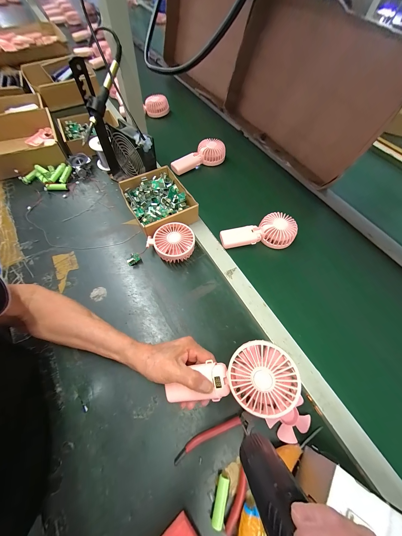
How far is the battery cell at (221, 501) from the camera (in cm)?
26.6
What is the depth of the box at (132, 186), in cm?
49.1
